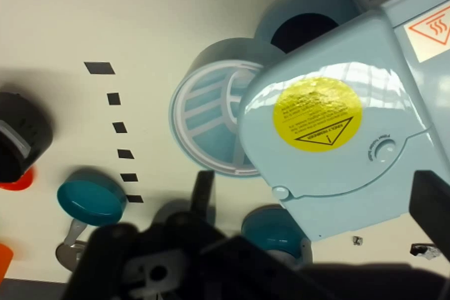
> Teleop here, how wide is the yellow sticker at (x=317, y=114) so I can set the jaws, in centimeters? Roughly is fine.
It's about 6 cm across.
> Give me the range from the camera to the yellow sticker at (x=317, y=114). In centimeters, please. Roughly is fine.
27 cm, roughly.
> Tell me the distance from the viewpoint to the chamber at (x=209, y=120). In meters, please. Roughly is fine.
0.33 m.
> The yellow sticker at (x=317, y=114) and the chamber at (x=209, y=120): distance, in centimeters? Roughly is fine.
Approximately 11 cm.
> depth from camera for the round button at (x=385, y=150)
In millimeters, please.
The depth is 277 mm.
